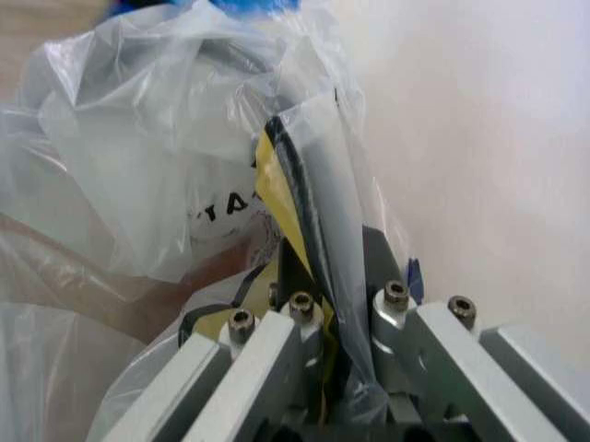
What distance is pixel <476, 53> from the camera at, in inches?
Estimated at 13.6in.
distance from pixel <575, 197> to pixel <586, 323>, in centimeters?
Close to 10.8cm.
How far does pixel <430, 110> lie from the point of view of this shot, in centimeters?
Roughly 39.5cm.
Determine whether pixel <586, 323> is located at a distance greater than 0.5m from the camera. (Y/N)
N.
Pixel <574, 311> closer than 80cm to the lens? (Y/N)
Y.
